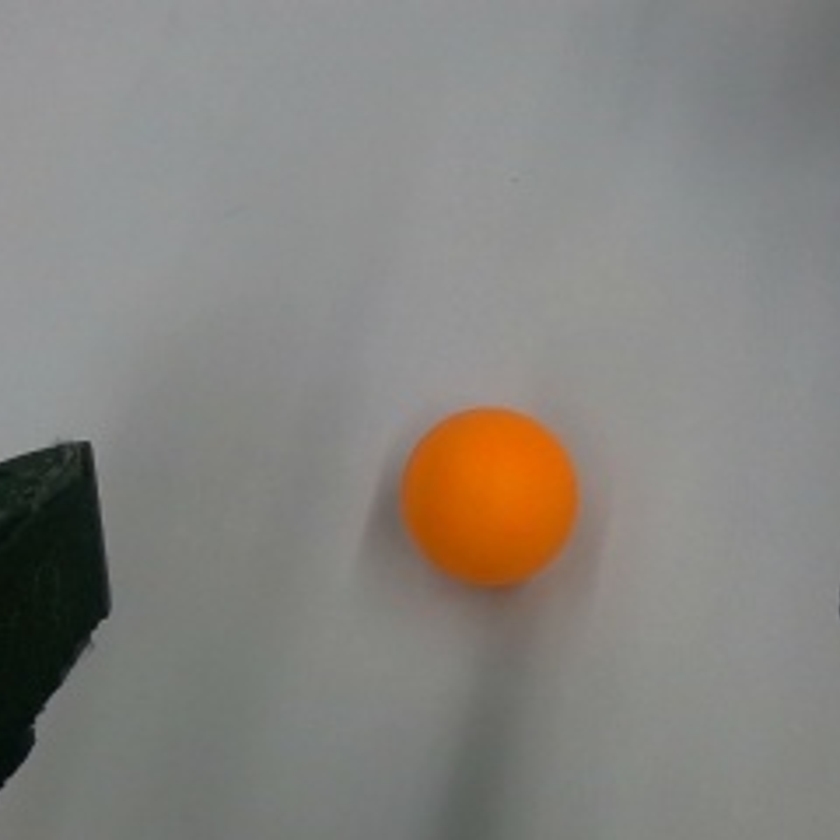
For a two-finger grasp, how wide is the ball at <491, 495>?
3.9 centimetres

